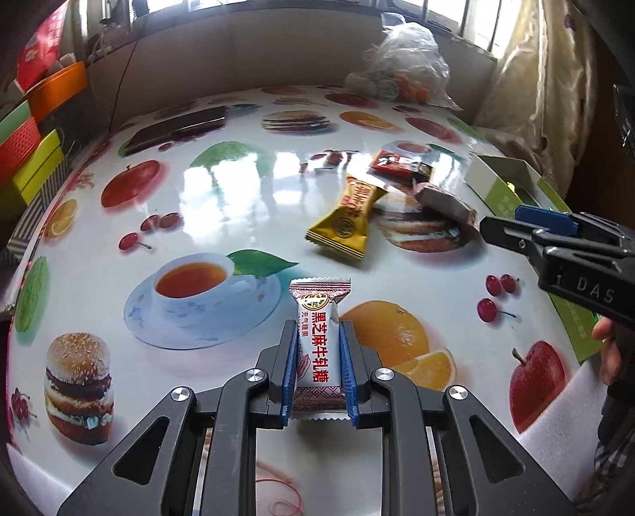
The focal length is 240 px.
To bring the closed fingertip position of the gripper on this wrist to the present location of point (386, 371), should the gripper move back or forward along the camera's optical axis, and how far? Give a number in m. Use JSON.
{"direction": "back", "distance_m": 0.051}

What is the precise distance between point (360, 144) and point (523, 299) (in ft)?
0.768

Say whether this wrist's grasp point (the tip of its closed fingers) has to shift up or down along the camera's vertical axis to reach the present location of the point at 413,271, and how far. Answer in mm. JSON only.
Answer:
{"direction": "up", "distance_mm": 32}

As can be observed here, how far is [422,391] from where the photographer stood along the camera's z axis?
0.072m

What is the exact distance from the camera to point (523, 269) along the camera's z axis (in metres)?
0.166

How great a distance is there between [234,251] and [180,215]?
68 millimetres

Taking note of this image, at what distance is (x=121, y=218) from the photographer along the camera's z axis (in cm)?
17.3

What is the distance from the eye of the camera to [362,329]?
5.22 inches

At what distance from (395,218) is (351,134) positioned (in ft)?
0.495

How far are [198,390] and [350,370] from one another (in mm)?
84

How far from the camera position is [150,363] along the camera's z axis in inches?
4.34

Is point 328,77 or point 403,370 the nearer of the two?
point 403,370

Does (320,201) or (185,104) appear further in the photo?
(185,104)

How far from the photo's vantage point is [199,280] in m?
0.144

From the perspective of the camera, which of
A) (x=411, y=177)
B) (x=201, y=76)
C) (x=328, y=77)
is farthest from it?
(x=328, y=77)

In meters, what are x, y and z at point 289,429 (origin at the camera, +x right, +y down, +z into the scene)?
(-0.013, 0.080, 0.101)

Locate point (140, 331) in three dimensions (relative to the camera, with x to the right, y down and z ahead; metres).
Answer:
(-0.110, 0.041, 0.120)

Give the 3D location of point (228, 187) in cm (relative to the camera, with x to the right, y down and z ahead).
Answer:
(-7.6, -6.9, 19.7)

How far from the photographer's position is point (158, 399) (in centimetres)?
10.0

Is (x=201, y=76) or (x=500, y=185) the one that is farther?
(x=201, y=76)

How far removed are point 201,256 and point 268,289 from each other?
0.055 metres

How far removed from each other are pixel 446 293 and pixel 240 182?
18.9 cm

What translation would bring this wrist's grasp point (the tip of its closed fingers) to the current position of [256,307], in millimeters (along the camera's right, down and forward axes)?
(-34, -11, 7)

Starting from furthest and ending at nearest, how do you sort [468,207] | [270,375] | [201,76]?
1. [201,76]
2. [468,207]
3. [270,375]

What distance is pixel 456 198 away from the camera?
0.586 ft

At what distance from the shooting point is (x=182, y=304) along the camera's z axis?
134mm

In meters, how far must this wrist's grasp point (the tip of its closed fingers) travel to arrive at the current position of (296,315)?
0.014
